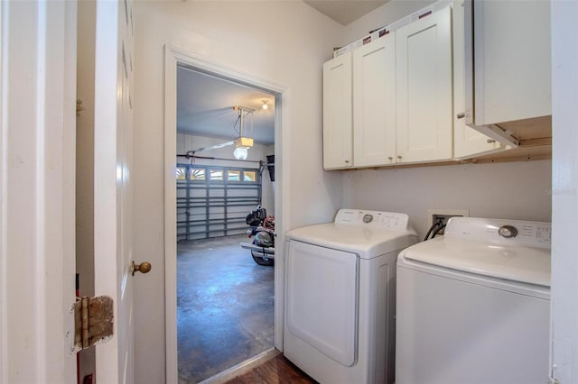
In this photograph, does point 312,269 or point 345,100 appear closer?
point 312,269

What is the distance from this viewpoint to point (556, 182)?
39cm

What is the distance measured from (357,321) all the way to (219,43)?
1.91 metres

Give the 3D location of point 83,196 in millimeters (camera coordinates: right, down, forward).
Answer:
(-427, 10, 523)

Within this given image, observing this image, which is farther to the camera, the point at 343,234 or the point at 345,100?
the point at 345,100

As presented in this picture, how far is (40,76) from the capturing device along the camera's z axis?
1.31 ft

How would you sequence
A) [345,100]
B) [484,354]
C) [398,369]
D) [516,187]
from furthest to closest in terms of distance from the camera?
[345,100], [516,187], [398,369], [484,354]

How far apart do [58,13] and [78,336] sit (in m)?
0.56

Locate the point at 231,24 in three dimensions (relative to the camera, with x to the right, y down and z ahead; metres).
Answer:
(-0.39, -1.13, 1.69)

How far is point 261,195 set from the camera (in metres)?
7.84

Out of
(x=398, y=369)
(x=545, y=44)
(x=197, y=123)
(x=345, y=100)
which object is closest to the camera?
(x=545, y=44)

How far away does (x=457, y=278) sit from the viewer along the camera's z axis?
1.10 metres

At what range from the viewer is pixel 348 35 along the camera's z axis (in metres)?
2.41

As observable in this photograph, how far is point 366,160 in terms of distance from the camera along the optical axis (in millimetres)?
1961

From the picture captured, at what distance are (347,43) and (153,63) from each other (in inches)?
71.5

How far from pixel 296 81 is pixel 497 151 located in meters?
1.45

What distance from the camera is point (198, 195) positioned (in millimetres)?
6789

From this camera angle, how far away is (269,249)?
4.26 meters

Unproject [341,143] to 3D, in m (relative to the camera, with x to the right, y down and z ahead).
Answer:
(0.44, -0.41, 2.11)

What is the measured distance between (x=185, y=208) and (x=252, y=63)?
5.47 metres

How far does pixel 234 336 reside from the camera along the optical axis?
7.46ft

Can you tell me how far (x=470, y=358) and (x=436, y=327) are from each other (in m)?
0.15

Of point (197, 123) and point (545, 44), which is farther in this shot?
point (197, 123)
